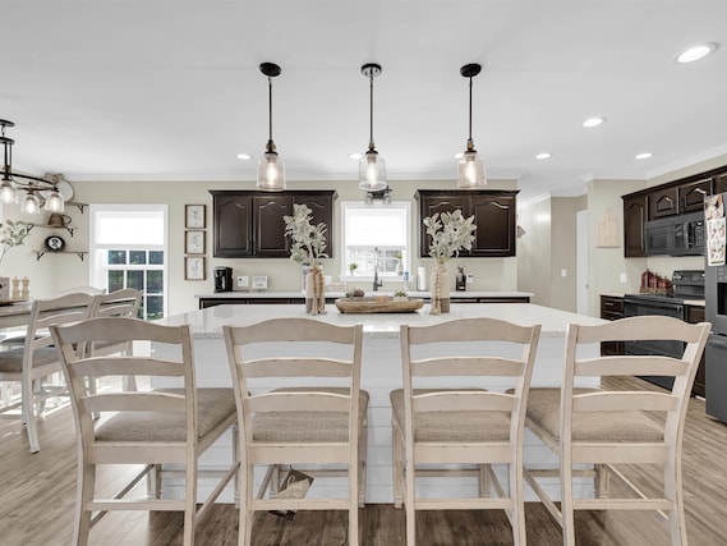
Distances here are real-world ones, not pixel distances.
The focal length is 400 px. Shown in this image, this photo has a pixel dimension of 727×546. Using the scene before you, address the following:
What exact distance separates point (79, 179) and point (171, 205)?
124 centimetres

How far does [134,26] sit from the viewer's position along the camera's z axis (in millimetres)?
2117

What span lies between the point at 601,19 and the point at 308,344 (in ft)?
7.23

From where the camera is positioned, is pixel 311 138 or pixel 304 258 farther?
pixel 311 138

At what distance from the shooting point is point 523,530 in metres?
1.39

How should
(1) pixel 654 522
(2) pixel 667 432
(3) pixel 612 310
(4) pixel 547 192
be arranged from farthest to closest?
(4) pixel 547 192, (3) pixel 612 310, (1) pixel 654 522, (2) pixel 667 432

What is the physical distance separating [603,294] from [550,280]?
1351 mm

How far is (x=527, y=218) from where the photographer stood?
721 cm

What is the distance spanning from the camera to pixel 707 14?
191 centimetres

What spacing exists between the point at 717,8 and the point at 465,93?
137cm

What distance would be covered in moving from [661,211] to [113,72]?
17.8ft

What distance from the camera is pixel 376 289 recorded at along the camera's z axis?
500cm

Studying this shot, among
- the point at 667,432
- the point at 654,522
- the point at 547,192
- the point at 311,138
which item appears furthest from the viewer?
the point at 547,192

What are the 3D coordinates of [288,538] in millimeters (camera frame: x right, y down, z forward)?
(-329, 1169, 1762)

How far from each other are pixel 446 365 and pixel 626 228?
4966mm

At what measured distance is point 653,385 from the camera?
4.05 meters

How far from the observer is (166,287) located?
17.7 feet

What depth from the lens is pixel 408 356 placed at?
133 cm

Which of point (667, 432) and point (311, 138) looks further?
point (311, 138)

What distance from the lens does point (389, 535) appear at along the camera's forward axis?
68.9 inches

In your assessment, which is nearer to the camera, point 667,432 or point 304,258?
point 667,432

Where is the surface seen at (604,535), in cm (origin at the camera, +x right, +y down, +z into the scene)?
(108, 116, 173)

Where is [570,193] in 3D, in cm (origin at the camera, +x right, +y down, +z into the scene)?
(333, -127, 626)
